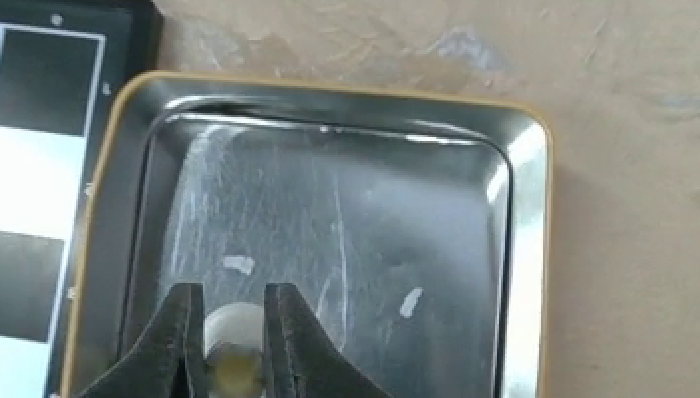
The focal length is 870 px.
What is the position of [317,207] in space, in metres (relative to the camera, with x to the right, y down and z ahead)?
(-0.011, 0.003, 0.268)

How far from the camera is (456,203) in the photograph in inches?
10.63

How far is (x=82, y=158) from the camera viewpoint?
0.839 ft

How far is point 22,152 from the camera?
0.255 m

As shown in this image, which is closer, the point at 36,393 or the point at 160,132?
the point at 36,393

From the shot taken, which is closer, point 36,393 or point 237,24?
point 36,393

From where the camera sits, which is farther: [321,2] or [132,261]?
[321,2]

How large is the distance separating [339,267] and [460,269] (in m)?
0.037

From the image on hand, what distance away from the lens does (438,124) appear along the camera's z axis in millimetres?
262

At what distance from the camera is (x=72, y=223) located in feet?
0.828

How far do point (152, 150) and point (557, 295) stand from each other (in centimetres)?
13.3

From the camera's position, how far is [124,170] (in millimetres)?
246

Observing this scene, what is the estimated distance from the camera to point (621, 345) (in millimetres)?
270

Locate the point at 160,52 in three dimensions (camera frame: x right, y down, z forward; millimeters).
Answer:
(-62, -48, 278)

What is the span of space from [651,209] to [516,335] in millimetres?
62

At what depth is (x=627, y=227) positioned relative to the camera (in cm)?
27.5

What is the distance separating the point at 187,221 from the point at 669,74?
15.7 centimetres
